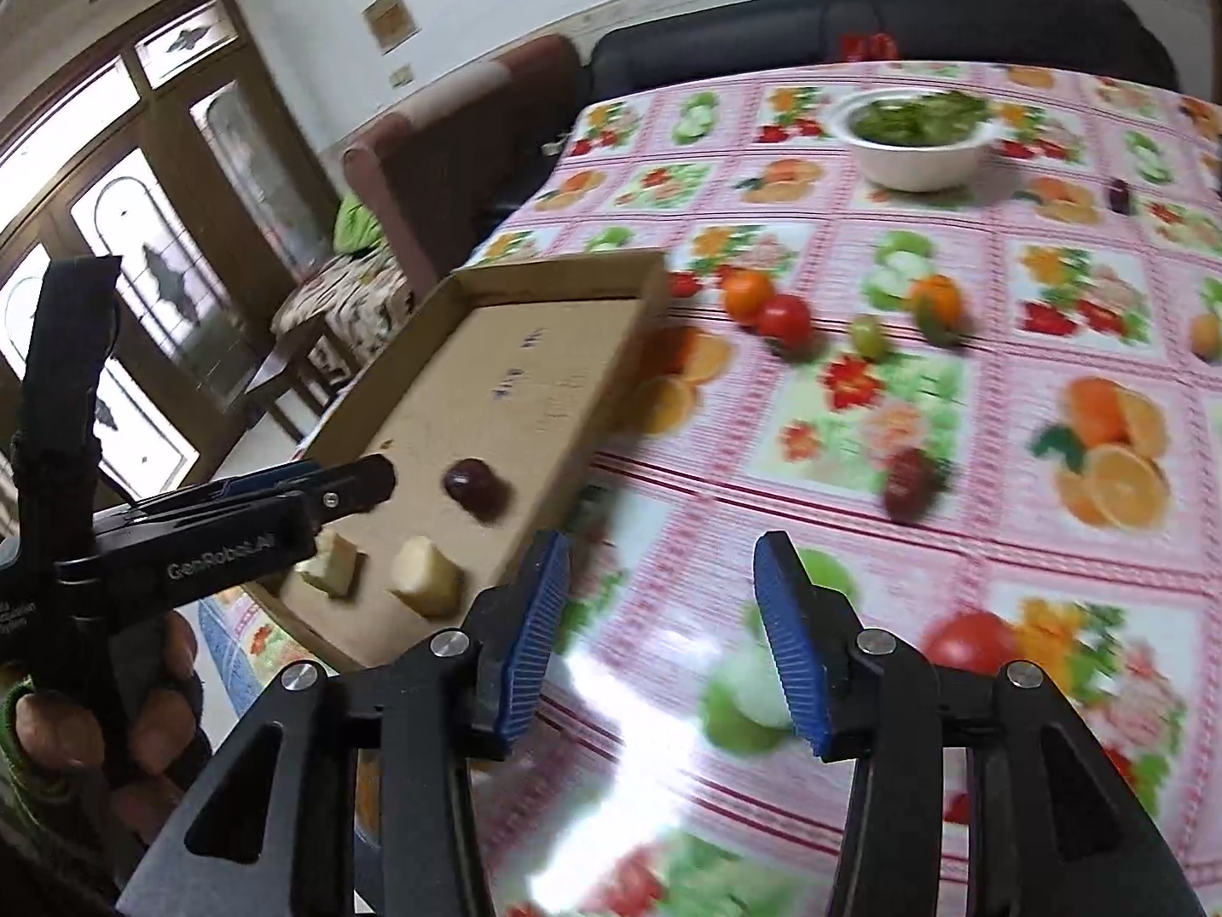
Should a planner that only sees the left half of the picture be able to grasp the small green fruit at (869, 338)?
no
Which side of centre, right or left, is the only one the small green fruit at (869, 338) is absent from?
left
